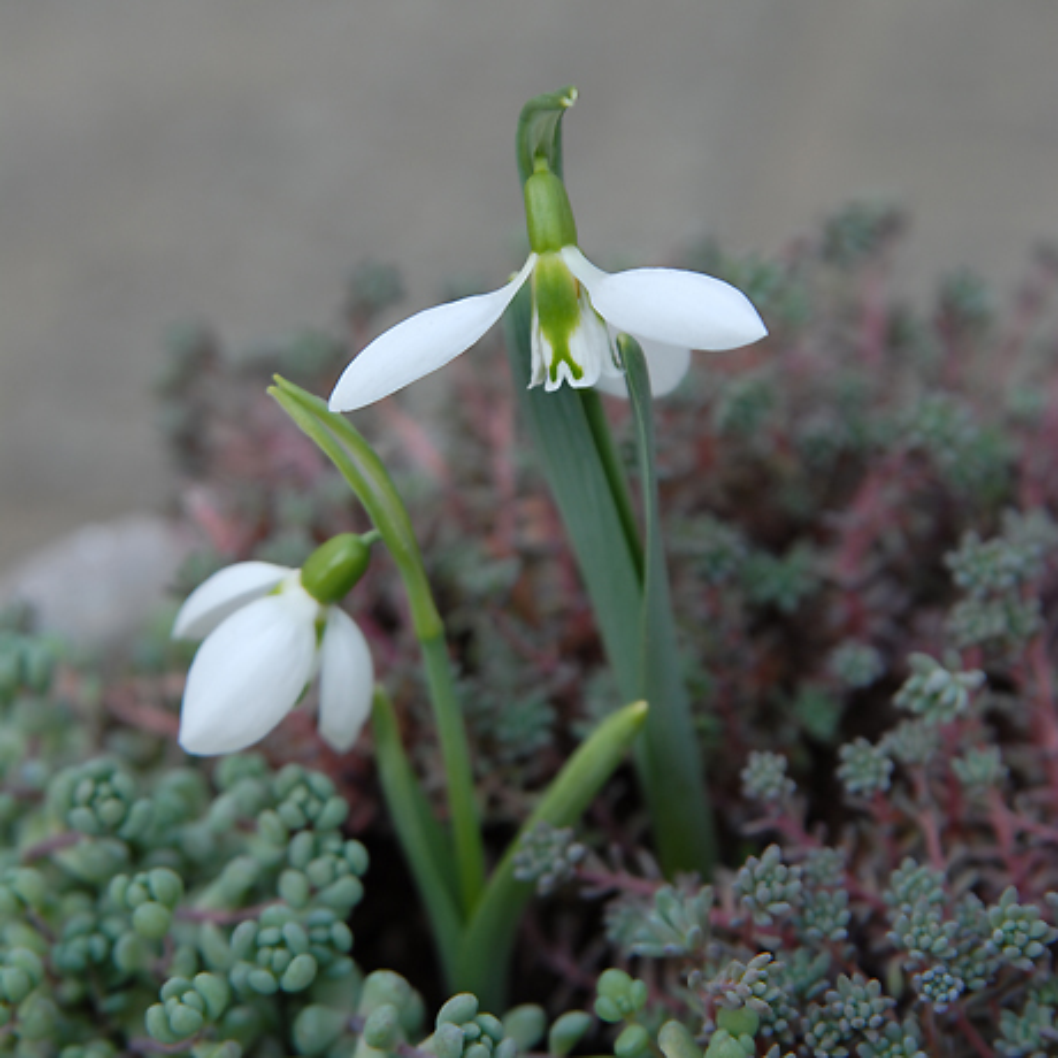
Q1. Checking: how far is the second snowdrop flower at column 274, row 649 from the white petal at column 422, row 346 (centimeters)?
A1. approx. 5.5 cm

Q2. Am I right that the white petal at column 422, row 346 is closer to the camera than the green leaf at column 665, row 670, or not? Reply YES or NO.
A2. YES

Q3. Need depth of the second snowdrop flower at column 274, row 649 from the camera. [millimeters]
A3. approx. 264 mm

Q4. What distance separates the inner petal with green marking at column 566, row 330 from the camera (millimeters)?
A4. approx. 247 mm

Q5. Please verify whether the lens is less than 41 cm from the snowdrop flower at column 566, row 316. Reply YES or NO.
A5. YES

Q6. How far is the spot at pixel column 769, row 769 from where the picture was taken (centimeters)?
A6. approx. 28.7 cm

